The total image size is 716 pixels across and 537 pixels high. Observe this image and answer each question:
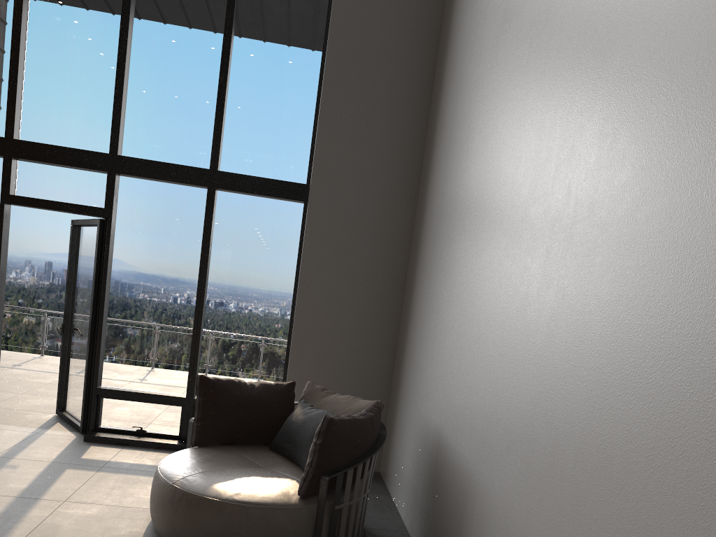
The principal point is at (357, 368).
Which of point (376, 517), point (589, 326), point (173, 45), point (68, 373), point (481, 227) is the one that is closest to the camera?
point (589, 326)

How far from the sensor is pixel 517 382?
2.62 metres

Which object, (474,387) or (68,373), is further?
(68,373)

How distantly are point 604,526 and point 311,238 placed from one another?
4084 millimetres

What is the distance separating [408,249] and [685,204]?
3952 mm

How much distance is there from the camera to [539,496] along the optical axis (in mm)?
2273

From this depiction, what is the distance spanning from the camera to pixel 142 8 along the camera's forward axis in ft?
17.3

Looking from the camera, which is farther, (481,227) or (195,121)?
(195,121)

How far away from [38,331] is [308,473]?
815 centimetres

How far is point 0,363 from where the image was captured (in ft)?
28.7

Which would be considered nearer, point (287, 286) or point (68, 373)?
point (287, 286)

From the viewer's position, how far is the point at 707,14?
161 cm

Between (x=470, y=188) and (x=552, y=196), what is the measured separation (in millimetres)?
1324

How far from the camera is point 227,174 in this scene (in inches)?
213

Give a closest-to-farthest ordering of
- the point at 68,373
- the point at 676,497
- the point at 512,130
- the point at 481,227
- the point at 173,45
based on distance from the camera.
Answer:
the point at 676,497
the point at 512,130
the point at 481,227
the point at 173,45
the point at 68,373

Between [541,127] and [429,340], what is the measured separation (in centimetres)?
188

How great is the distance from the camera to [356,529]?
3764 mm

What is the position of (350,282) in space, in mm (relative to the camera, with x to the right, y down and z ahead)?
(-66, -763, 5474)

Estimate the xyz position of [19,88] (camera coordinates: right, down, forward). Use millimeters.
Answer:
(-2872, -2376, 5200)

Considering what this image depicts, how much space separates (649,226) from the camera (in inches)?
69.5

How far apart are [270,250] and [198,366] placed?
1263mm

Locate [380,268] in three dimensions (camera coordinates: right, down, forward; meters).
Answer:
(0.20, -0.89, 5.48)

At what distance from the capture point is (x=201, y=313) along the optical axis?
5531mm
